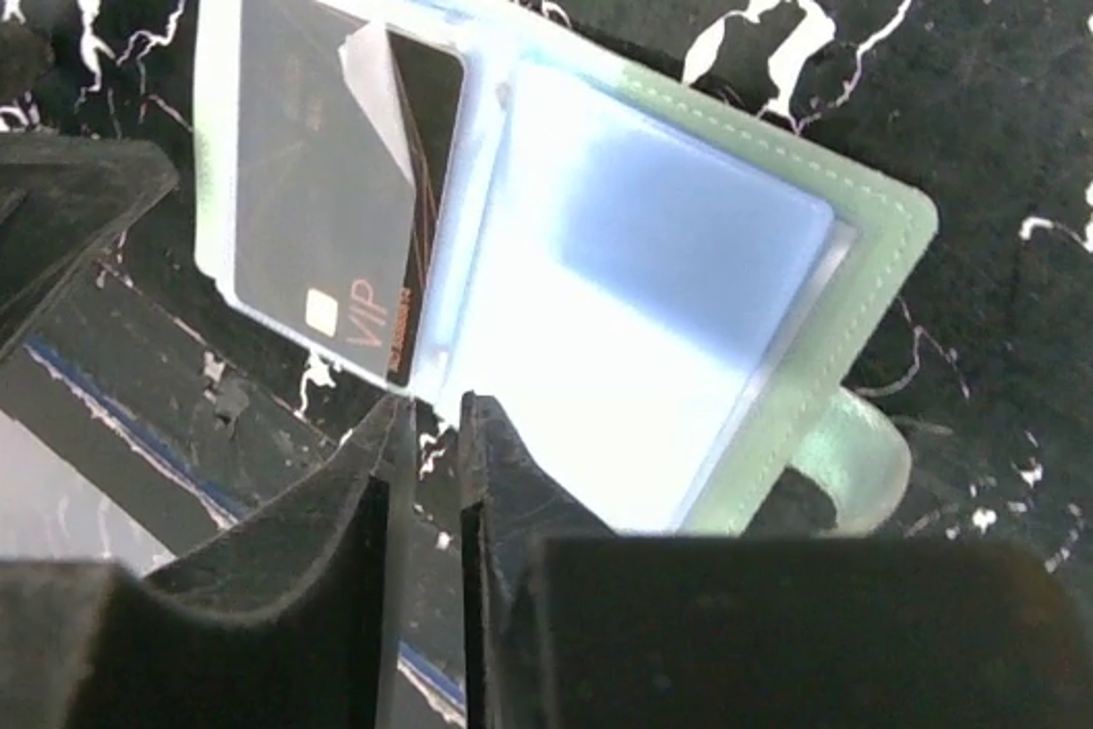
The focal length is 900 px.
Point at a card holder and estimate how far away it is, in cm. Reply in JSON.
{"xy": [663, 255], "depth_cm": 16.6}
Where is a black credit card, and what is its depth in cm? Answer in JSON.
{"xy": [346, 85], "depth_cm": 18.3}
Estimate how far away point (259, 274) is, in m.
0.226
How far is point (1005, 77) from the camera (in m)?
0.132
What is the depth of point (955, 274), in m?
0.149
